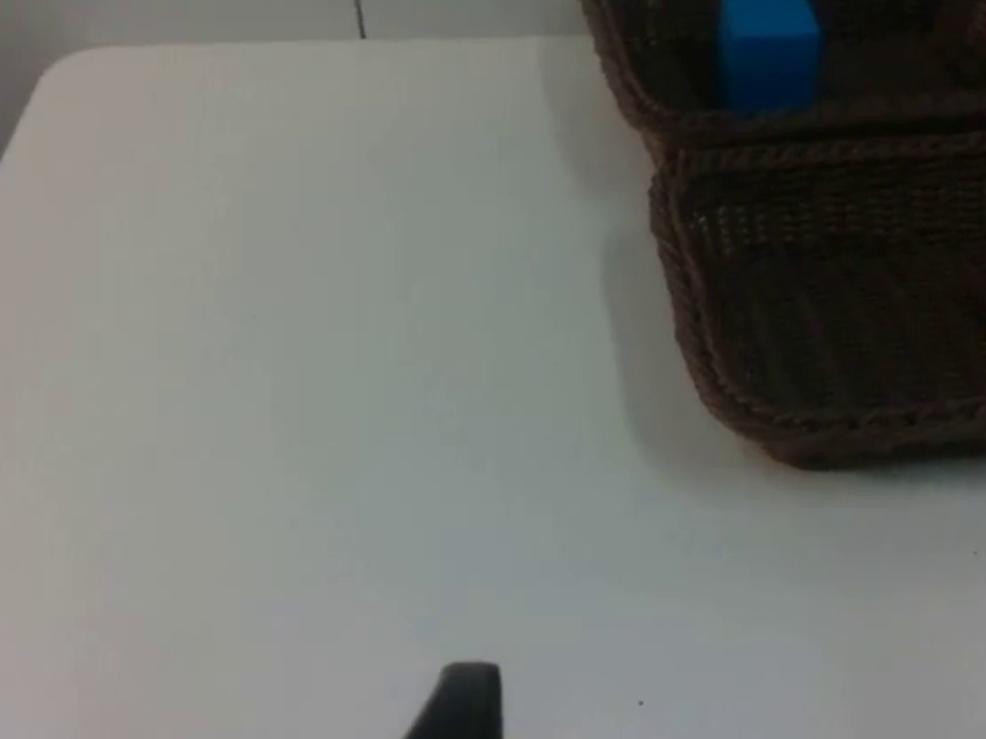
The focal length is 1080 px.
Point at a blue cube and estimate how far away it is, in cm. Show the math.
Position in the image: (769, 45)
Edge pixels: (718, 53), (820, 53)
Size in the image = 820 - 718 = 102 px
Physical size: about 5.7 cm
Depth = focal length * physical size / size in the image = 1080 * 5.7 / 102 = 60.4 cm
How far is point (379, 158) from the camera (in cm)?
66.5
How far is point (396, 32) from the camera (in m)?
0.75
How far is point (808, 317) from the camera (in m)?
0.55
